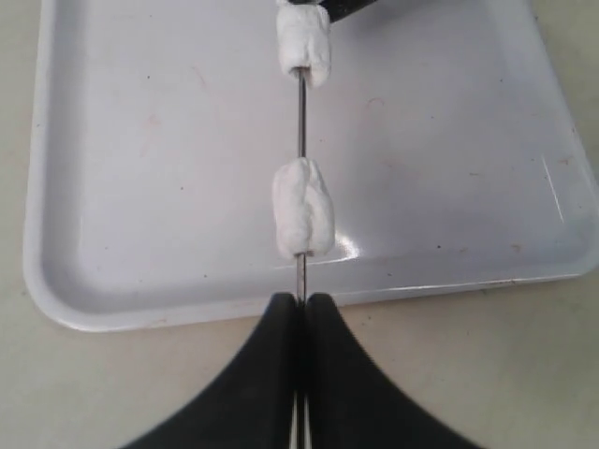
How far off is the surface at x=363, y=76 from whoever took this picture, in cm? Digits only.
23.8
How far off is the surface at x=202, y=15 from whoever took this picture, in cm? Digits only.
23.5
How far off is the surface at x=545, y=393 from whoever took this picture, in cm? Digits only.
19.8
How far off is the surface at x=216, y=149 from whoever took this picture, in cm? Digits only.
21.1
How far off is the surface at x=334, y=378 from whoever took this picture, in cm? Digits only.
7.8
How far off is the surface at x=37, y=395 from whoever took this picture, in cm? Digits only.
16.9
